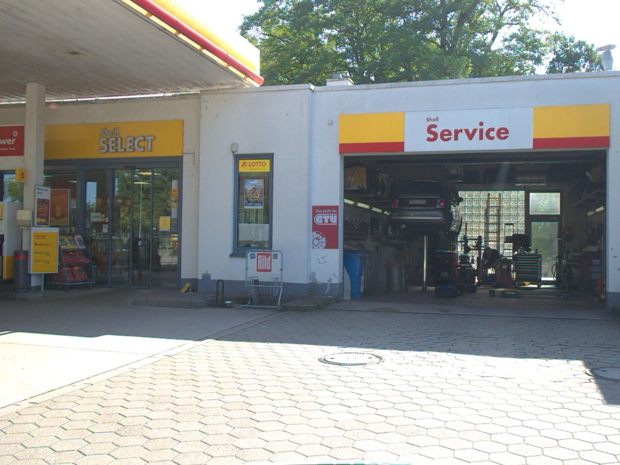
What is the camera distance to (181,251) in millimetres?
14691

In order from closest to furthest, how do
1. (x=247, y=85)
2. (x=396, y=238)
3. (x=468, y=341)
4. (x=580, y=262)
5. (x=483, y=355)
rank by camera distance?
(x=483, y=355) < (x=468, y=341) < (x=247, y=85) < (x=580, y=262) < (x=396, y=238)

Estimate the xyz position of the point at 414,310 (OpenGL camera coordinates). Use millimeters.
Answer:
(2023, -1443, -12010)

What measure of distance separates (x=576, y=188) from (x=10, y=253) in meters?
15.2

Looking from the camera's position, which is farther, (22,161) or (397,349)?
(22,161)

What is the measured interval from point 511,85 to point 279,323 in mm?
6684

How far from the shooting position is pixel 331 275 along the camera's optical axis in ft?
44.8

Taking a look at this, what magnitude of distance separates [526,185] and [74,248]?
14178 millimetres

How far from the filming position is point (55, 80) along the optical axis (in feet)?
46.5

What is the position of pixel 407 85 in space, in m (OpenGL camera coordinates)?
(2.07, 2.97, -13.19)

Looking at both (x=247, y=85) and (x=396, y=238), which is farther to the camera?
(x=396, y=238)

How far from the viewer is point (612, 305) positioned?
11966 mm

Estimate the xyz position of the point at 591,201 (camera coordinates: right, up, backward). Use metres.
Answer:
(7.94, 0.84, -17.36)

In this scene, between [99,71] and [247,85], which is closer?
[99,71]

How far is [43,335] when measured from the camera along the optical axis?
9.28 meters

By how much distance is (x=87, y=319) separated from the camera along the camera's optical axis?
430 inches

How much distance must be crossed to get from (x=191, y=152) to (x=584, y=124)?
8571mm

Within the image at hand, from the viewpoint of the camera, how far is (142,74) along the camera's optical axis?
13.5m

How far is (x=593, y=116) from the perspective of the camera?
1208 centimetres

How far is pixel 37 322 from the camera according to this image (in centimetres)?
1040

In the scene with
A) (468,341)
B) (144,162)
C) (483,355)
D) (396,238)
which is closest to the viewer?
(483,355)

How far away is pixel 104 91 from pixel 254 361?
10008 mm

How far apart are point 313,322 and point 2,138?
29.5 feet
